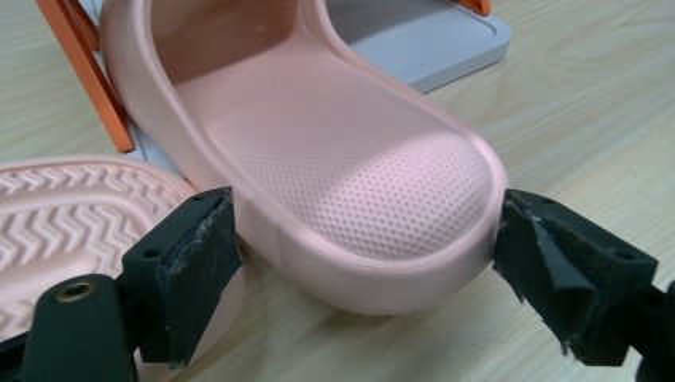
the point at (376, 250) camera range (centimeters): 10.2
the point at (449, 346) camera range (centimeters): 11.9
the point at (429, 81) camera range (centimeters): 20.1
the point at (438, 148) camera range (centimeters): 10.6
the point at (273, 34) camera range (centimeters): 18.5
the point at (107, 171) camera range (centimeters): 12.8
